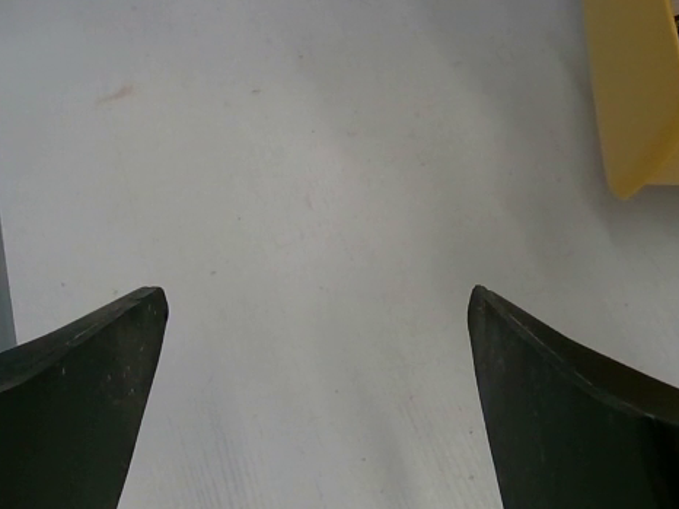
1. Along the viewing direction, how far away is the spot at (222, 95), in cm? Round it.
43 cm.
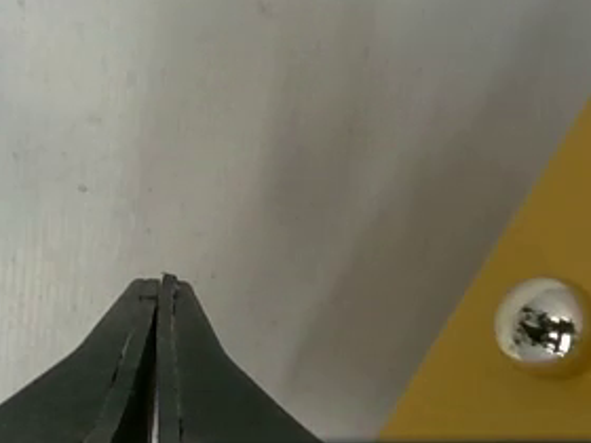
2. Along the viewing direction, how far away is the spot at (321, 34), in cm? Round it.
29 cm.
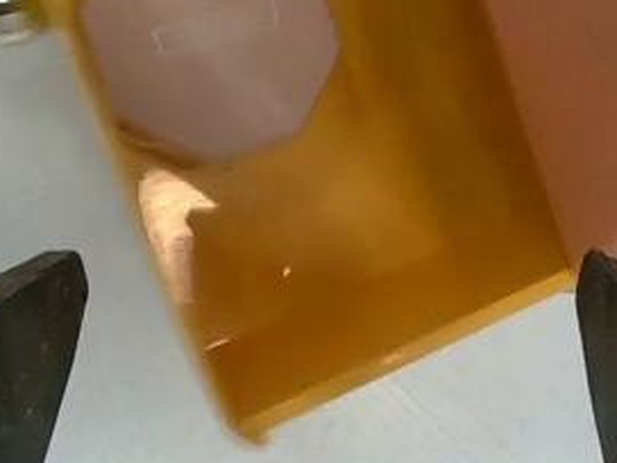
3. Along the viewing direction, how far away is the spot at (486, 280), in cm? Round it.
22 cm.
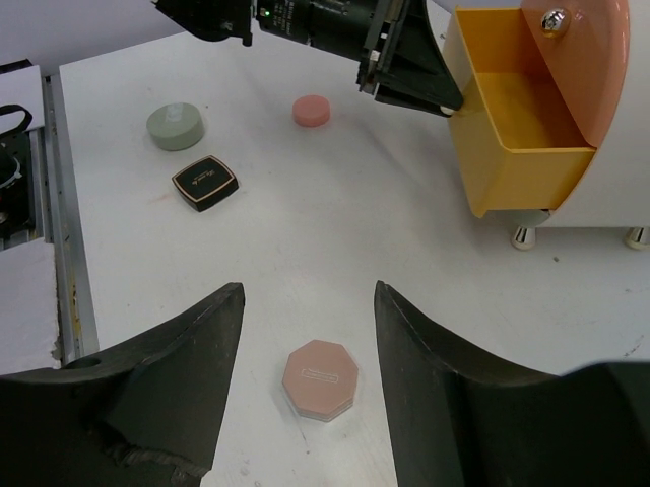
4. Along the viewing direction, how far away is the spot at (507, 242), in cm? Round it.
45 cm.
